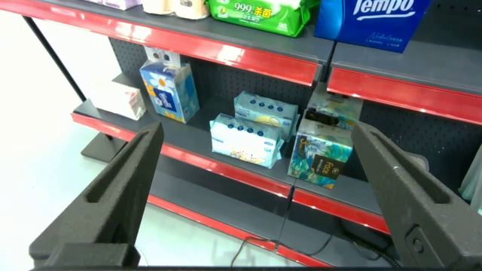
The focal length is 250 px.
- I need the width of the teal patterned box at pixel (x=324, y=144).
- 12.8 cm.
- depth from camera for the teal patterned box at pixel (x=324, y=144)
- 57.6 cm.
- width of the blue box at pixel (x=168, y=80)?
- 15.9 cm.
- which of the green tissue pack at pixel (x=276, y=16) and the blue box at pixel (x=168, y=80) does the camera see from farther away
- The blue box.
